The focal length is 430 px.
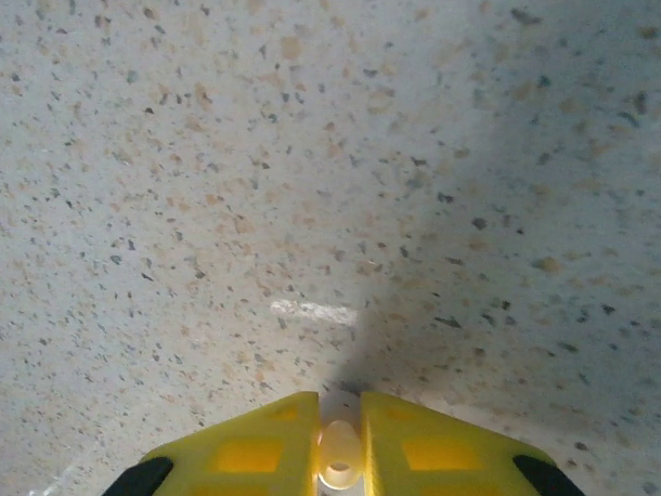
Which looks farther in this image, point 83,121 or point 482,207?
point 83,121

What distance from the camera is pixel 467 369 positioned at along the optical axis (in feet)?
0.297

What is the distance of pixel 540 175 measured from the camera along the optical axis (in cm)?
7.1

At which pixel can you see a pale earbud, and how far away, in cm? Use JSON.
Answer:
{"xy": [339, 457], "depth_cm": 8.8}

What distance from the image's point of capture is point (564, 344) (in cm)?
8.0

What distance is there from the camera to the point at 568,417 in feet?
0.279

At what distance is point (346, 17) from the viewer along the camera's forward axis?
0.074 m

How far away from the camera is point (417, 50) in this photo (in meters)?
0.071

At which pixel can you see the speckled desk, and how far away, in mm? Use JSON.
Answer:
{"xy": [202, 154], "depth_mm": 98}

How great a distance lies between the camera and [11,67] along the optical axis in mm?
113

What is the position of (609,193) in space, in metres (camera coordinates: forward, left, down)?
(0.067, -0.045, -0.009)

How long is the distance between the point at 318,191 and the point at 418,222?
2.2 centimetres

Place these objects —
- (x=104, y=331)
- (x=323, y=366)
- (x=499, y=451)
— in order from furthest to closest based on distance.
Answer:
(x=104, y=331) → (x=323, y=366) → (x=499, y=451)

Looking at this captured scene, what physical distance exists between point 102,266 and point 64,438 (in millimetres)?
115

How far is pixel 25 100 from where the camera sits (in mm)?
116

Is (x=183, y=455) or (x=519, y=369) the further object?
(x=519, y=369)

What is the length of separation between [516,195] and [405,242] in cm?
2.2

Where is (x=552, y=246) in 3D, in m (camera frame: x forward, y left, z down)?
(0.074, -0.039, 0.000)

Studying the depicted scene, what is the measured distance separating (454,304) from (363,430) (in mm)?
32
